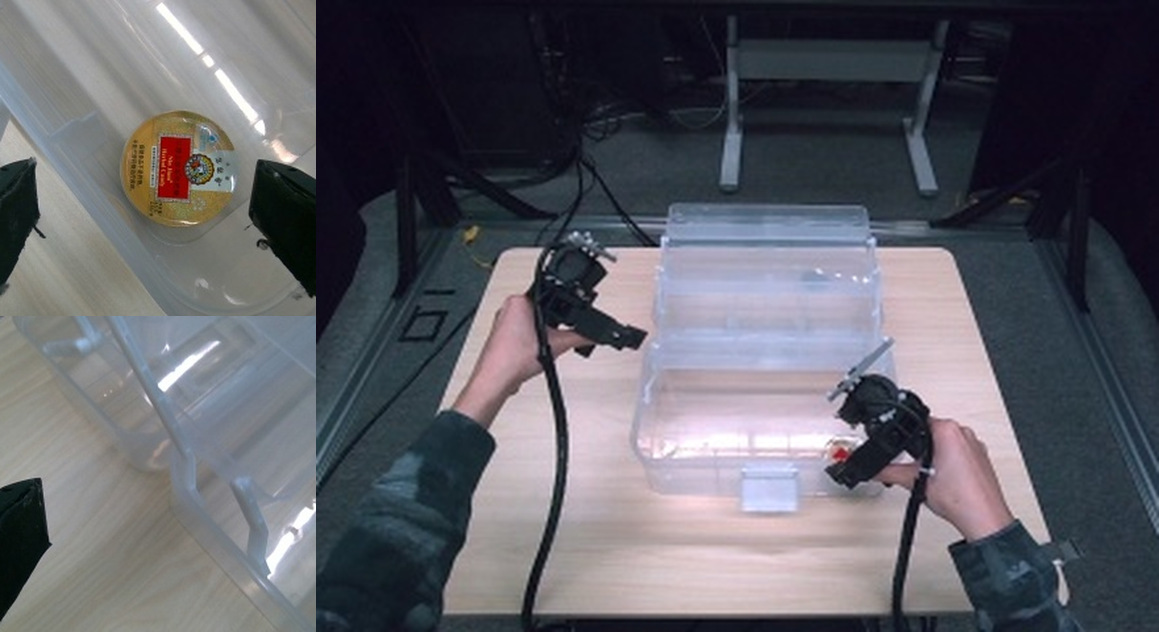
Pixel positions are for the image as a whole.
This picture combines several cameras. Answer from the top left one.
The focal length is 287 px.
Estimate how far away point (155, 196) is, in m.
0.17
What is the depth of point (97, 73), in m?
0.20
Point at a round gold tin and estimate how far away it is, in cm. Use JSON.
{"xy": [179, 169], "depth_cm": 17.1}
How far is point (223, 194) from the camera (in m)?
0.17
